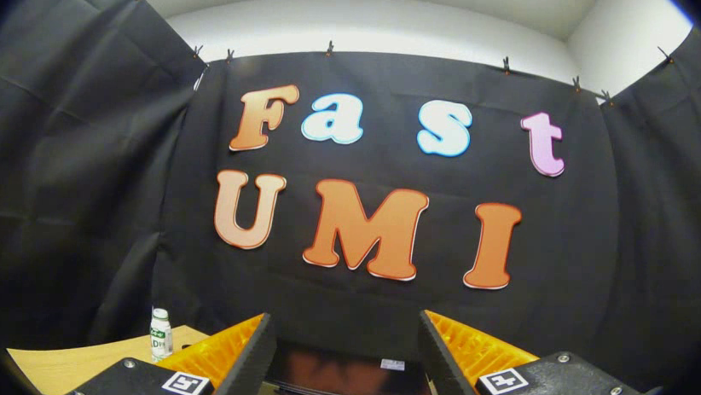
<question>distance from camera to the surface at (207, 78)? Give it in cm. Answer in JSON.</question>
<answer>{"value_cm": 111.8}</answer>
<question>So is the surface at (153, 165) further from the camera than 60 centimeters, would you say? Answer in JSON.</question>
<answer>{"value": true}</answer>
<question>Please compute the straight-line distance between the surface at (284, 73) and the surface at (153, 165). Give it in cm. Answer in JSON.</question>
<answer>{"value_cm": 69.0}</answer>
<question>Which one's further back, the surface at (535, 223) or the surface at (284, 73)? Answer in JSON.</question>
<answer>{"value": "surface at (284, 73)"}</answer>
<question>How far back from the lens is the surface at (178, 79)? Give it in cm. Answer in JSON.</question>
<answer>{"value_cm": 102.2}</answer>
